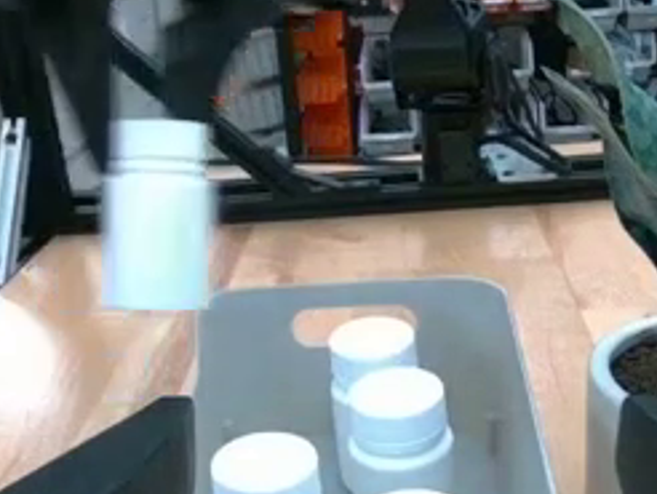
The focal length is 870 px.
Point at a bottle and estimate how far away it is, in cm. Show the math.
Position in the image: (401, 428)
Endpoints: (350, 439), (451, 431)
Size in the image = sqrt((451 - 350)^2 + (439 - 431)^2) = 101 px
Actual size: about 3.7 cm
Depth = focal length * actual size / size in the image = 870 * 3.7 / 101 = 31.9 cm
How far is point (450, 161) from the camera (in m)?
0.73
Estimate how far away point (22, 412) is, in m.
0.48
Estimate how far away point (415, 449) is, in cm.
31.2
